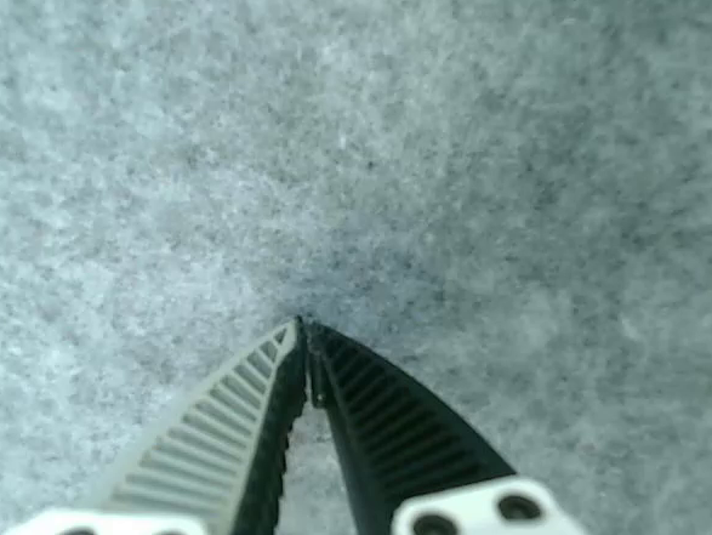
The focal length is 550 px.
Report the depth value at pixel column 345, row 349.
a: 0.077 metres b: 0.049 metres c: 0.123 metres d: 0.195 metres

c: 0.123 metres

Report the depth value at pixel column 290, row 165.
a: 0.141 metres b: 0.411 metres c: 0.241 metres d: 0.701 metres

a: 0.141 metres

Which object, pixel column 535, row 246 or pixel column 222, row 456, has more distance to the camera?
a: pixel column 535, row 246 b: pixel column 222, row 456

a: pixel column 535, row 246

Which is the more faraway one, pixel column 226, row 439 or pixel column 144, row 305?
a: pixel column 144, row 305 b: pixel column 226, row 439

a: pixel column 144, row 305

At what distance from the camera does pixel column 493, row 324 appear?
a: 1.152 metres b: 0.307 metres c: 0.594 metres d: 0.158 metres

d: 0.158 metres

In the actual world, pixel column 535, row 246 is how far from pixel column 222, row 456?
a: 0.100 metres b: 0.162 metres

a: 0.100 metres

